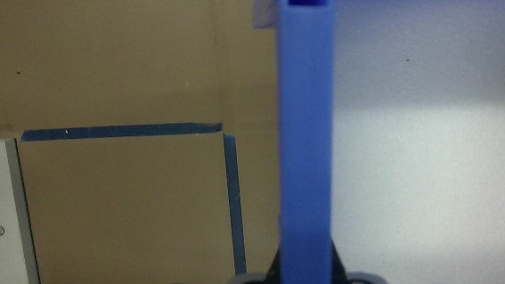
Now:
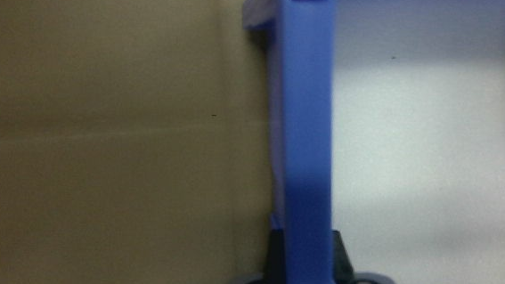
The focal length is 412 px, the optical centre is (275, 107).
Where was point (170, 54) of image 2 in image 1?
out of view
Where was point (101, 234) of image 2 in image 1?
out of view
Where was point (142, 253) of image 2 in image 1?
out of view
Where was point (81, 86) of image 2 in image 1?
out of view
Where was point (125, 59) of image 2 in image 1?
out of view
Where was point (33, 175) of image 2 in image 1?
out of view
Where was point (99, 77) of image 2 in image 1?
out of view
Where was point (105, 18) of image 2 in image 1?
out of view
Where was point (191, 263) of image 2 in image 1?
out of view
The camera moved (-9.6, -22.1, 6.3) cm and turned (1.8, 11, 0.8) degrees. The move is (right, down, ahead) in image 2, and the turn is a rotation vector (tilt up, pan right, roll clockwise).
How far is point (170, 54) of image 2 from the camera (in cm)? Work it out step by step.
Match in image 1: out of view, so can't triangulate
Depth ~ 22.9 cm
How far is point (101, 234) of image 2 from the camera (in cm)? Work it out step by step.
Match in image 1: out of view, so can't triangulate
Depth ~ 23.6 cm
